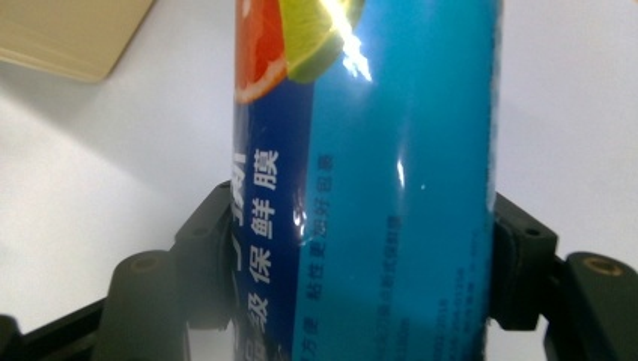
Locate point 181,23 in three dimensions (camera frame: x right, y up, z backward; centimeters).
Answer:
(-11.0, 12.6, -26.2)

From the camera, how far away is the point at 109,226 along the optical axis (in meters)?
0.276

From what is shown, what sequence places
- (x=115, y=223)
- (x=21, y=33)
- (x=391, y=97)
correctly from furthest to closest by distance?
(x=115, y=223)
(x=21, y=33)
(x=391, y=97)

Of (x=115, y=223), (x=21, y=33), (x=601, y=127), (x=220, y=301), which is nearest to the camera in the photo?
(x=220, y=301)

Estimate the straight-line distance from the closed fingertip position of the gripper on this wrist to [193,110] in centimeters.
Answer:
19.8

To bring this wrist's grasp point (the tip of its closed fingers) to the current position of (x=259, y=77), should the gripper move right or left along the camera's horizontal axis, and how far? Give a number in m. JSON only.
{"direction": "left", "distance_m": 0.020}

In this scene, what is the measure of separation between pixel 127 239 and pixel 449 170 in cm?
29.0

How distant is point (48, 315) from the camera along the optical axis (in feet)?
0.934

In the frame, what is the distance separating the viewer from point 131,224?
0.899 ft

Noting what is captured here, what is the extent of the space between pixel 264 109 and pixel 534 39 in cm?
26.4

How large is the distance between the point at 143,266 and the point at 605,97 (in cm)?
31.3

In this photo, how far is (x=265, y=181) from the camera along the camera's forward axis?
0.204 ft

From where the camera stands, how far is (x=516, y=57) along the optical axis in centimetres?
24.3

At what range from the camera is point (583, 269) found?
62 mm

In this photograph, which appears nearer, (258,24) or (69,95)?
(258,24)

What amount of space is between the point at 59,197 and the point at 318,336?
0.311 metres

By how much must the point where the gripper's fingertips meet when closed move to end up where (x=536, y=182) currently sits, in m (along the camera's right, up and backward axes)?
(0.157, 0.005, -0.135)

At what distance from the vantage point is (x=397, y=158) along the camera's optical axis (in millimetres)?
55

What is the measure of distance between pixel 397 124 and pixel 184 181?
0.247 meters

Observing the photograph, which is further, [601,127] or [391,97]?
[601,127]

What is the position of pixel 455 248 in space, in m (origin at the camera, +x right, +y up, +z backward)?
(0.025, -0.013, -0.059)

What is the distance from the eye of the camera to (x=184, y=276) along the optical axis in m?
0.071

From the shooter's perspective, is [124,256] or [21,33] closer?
[21,33]

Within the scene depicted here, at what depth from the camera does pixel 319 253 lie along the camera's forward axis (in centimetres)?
5.7

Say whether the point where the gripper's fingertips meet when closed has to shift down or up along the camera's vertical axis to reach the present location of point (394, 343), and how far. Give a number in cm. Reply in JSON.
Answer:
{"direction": "down", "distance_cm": 2.3}

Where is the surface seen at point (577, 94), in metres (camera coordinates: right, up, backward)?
(0.193, 0.064, -0.242)

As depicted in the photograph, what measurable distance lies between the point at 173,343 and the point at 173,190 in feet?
0.795
